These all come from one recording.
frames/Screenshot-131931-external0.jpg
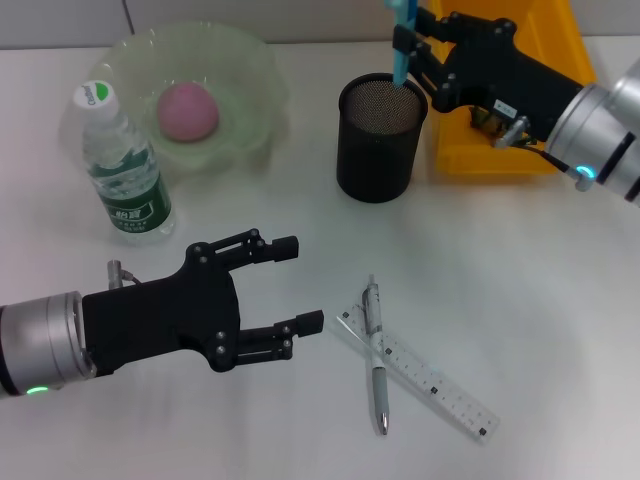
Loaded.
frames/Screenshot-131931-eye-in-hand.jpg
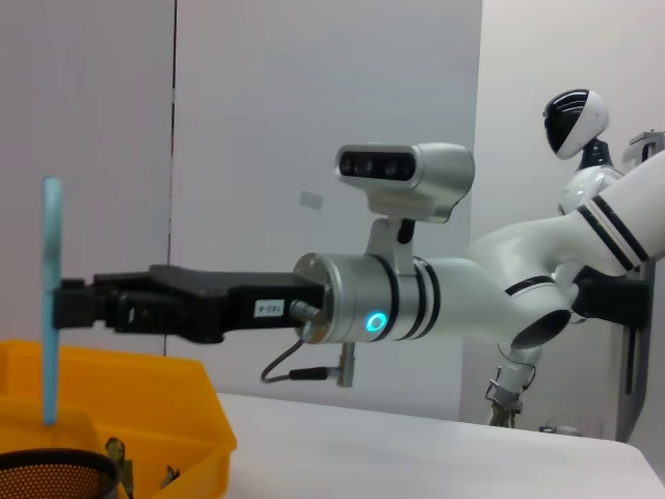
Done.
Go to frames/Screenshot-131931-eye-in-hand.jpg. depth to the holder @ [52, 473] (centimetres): 33.9
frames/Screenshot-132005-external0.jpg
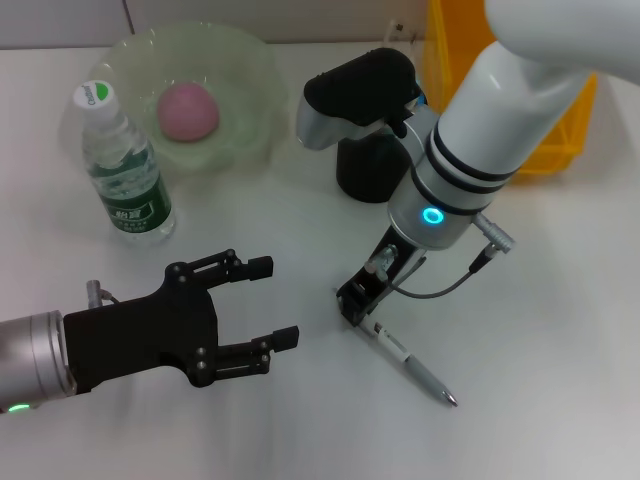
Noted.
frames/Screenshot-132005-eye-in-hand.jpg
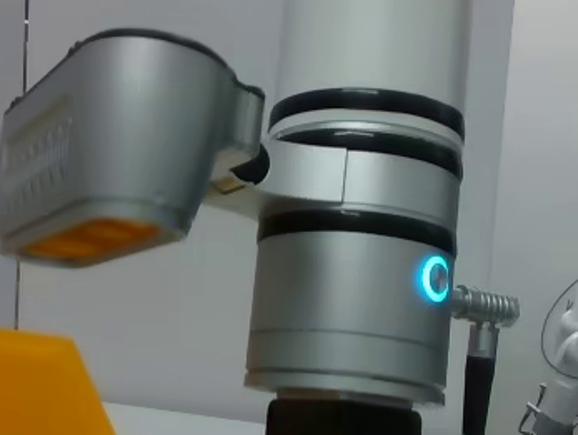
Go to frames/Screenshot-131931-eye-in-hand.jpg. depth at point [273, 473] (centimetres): 58.0
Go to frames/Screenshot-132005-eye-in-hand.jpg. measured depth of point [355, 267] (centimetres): 31.8
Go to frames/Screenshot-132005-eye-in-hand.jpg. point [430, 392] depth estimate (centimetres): 32.1
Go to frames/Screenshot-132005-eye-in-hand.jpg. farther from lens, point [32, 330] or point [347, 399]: point [32, 330]
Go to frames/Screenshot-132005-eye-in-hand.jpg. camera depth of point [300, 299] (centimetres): 32.1
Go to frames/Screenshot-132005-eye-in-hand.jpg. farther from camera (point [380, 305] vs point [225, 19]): point [225, 19]
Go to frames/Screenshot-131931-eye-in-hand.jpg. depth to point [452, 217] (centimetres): 77.6
